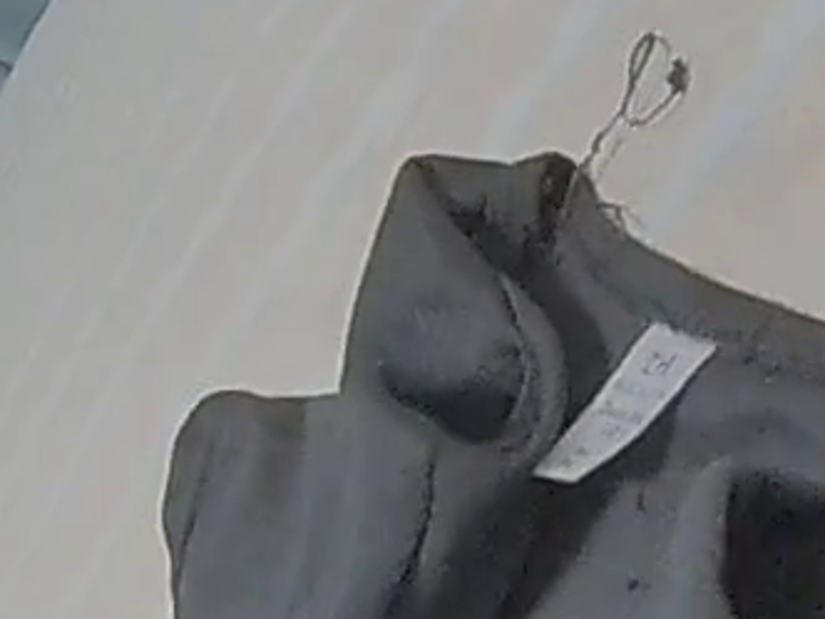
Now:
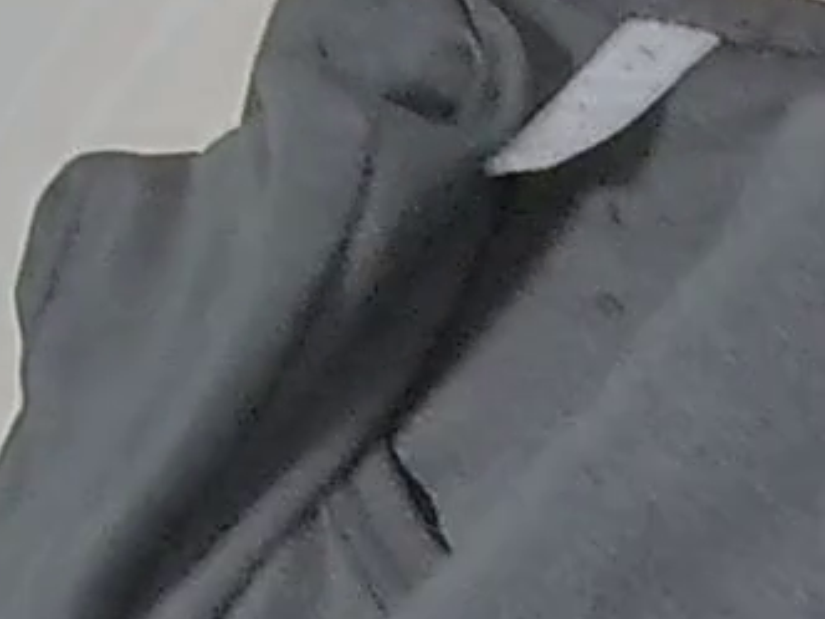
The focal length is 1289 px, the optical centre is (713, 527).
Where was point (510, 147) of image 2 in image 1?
[548, 457]
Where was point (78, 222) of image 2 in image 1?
[212, 459]
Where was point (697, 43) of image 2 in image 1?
[699, 351]
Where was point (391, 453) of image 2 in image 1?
out of view
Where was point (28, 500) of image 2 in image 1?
out of view
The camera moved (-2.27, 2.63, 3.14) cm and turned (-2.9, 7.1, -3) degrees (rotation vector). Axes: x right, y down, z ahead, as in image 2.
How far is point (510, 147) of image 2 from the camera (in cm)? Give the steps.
Same point in image 1: (548, 457)
Lens distortion: too large to triangulate
Depth by eye ≈ 16.7 cm
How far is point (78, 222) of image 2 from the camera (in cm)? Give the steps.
Same point in image 1: (212, 459)
Lens distortion: too large to triangulate
Depth by eye ≈ 25.6 cm
